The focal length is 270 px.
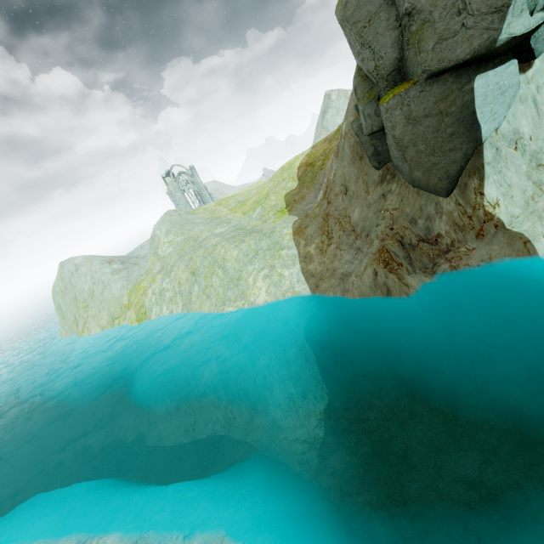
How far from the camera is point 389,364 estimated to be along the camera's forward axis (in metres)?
14.0

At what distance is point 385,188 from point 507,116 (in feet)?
18.2

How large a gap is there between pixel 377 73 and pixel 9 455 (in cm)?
4779

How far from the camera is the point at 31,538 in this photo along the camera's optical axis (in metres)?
10.9

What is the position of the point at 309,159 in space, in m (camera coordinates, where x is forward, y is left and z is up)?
(28.02, -3.90, 11.60)

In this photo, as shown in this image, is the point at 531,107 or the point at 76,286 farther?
the point at 76,286

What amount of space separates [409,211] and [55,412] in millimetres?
40413

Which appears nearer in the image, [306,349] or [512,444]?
[512,444]

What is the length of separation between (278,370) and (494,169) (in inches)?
583

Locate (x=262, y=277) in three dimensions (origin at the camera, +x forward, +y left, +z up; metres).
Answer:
(20.12, 0.72, -0.41)

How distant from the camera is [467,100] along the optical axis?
11492 millimetres

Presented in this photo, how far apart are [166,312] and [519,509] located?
83.7ft

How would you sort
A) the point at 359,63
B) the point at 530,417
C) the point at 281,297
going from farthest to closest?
the point at 281,297, the point at 359,63, the point at 530,417

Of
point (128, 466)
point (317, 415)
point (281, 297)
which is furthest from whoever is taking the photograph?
point (128, 466)

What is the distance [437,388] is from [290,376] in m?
7.45

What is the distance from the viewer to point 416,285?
13078 millimetres

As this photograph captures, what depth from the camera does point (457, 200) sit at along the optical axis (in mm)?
13047

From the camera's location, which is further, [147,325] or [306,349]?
[147,325]

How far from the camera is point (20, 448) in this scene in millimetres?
30641

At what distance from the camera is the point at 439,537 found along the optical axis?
8203 millimetres

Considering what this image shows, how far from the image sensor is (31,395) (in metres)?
35.0

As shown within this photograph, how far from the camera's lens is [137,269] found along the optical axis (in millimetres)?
34281

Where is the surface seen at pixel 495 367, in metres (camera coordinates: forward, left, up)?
(11.06, -9.07, -3.89)
